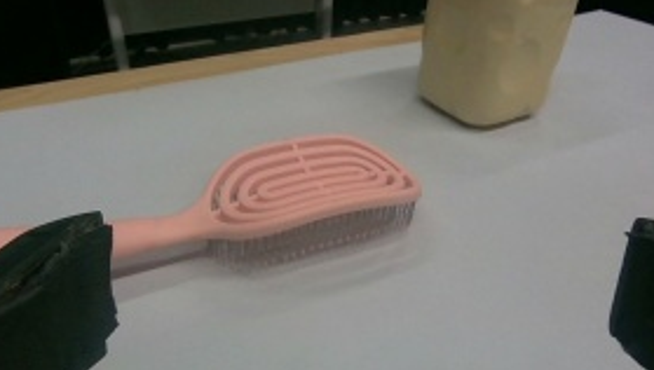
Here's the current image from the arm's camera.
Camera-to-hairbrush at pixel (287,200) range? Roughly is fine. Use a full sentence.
The hairbrush at pixel (287,200) sits 25 centimetres from the camera.
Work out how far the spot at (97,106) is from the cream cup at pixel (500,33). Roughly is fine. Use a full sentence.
The Euclidean distance from the spot at (97,106) to the cream cup at pixel (500,33) measures 30 centimetres.
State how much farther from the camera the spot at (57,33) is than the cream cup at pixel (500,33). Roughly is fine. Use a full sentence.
From the camera, the spot at (57,33) is more distant than the cream cup at pixel (500,33) by 115 centimetres.
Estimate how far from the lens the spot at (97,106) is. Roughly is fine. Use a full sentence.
The spot at (97,106) is at a depth of 40 centimetres.
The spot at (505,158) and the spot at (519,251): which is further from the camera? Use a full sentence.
Comparing how far the spot at (505,158) and the spot at (519,251) are from the camera, the farther is the spot at (505,158).
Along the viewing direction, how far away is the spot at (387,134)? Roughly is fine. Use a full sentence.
From the viewpoint of this photo, the spot at (387,134) is 38 centimetres away.
